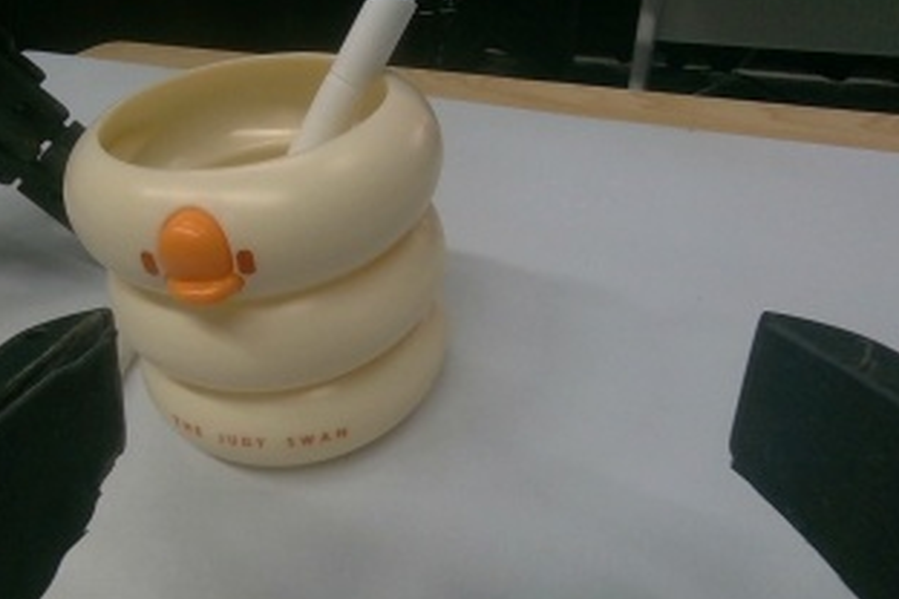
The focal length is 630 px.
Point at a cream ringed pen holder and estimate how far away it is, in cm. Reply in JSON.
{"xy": [266, 249], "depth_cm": 13.8}
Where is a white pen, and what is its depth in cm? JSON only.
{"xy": [387, 12], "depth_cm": 16.4}
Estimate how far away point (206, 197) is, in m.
0.135
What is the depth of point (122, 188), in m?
0.142
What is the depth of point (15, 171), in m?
0.238
